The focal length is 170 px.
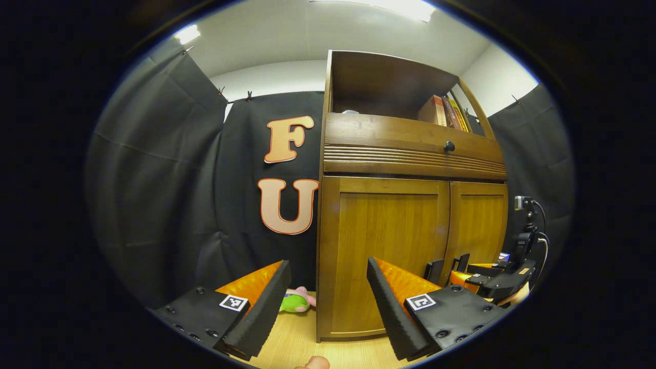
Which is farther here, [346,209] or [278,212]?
[278,212]

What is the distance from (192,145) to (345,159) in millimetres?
756

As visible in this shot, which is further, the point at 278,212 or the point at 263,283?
the point at 278,212

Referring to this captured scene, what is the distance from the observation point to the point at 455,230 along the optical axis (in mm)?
274

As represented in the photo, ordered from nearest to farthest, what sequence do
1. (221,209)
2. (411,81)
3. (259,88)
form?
1. (411,81)
2. (221,209)
3. (259,88)

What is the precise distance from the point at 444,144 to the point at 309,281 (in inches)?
34.80

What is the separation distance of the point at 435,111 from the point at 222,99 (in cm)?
126.5

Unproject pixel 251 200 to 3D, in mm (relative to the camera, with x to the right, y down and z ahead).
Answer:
(-379, 74, 764)

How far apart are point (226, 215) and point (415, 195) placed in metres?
0.819

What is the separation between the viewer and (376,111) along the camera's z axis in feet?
2.415

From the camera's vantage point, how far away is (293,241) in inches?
29.18

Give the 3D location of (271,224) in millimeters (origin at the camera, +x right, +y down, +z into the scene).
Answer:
(-266, 205, 740)

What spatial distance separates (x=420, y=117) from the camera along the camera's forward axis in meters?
0.633

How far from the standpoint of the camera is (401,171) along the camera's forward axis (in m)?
0.291

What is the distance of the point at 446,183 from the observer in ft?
0.940

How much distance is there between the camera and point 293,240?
741 millimetres

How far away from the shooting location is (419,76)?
0.491m

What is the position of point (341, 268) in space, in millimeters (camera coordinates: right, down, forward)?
(26, 173, 272)

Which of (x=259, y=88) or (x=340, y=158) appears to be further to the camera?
(x=259, y=88)

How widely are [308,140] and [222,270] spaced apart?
2.907 ft

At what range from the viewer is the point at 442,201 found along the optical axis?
0.285m

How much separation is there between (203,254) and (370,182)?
2.613ft

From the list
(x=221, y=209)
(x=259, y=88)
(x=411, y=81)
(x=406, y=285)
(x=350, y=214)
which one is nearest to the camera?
(x=406, y=285)
